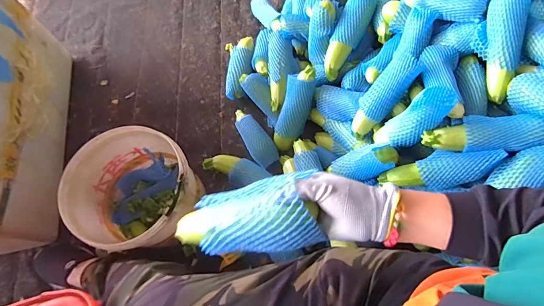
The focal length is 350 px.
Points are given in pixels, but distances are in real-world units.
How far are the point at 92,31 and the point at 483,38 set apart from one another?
121.2cm

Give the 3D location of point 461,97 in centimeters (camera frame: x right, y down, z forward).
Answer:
(39.9, -11.7, 69.1)

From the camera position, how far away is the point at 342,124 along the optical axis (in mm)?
877

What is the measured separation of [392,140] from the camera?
0.757 meters

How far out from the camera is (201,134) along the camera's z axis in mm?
1068

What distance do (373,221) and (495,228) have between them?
0.440ft

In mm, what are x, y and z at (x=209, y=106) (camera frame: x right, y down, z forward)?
(-186, -145, 1101)

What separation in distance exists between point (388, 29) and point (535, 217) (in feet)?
2.230

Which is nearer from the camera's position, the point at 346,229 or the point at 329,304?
the point at 346,229

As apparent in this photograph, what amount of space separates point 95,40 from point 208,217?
102.6 centimetres

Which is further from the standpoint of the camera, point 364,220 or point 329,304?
point 329,304

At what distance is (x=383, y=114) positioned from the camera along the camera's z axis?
0.777m

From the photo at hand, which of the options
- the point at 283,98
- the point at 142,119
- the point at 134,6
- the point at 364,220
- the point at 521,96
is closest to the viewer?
the point at 364,220

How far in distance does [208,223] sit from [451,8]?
690mm

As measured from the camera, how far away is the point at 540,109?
0.619 meters

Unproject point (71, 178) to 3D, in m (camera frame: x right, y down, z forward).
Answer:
(-0.427, 0.053, 0.821)

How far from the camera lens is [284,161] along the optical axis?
37.91 inches

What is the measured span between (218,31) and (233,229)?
899 mm

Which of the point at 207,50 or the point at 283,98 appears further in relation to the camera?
the point at 207,50

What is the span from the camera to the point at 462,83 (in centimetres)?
72.4

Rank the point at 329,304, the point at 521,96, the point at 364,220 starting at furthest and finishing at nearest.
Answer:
1. the point at 521,96
2. the point at 329,304
3. the point at 364,220

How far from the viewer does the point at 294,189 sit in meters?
0.415

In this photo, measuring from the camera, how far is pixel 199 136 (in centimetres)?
106.6
